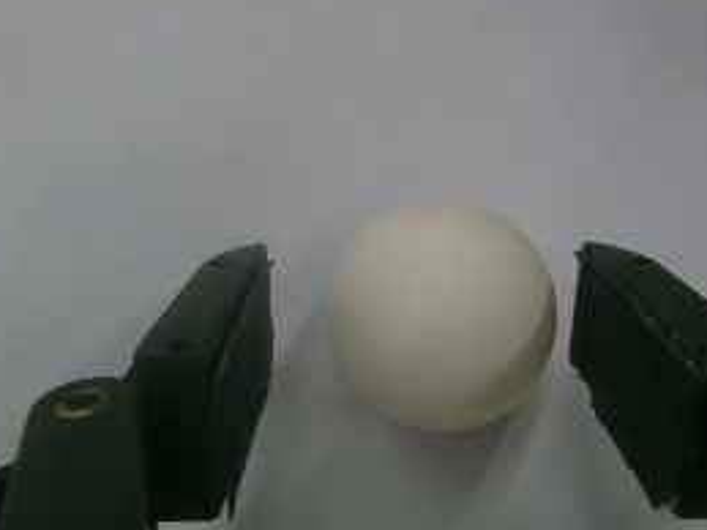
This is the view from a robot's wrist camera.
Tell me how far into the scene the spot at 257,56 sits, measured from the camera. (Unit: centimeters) That's 17 cm.
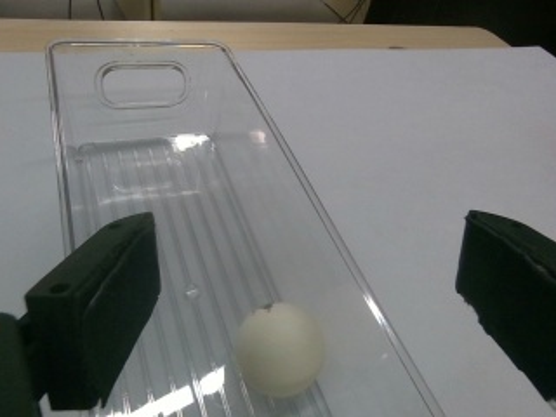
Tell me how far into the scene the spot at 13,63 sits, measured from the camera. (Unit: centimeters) That's 29 cm.
